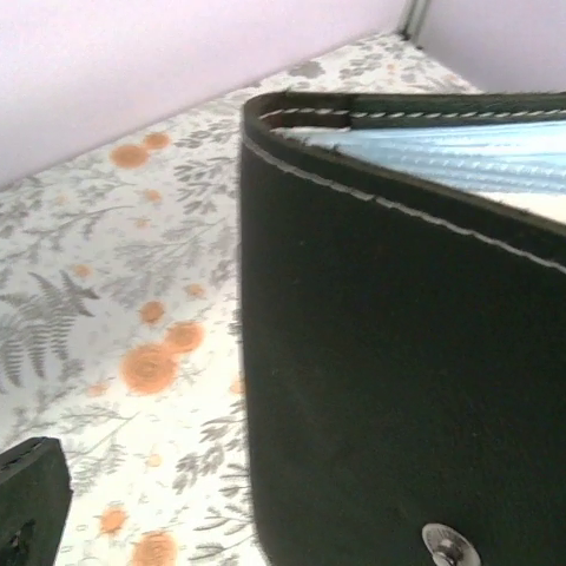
Q1. teleop check: sideways distance from claw to the small black bifold card holder near (x=517, y=377)? Reply in plain English.
A1. It comes to 2.5 centimeters to the right.

Q2. I want to point straight at the small black bifold card holder near (x=517, y=377). In my camera view, up or down? Reply in plain English.
A2. Nudge it up.

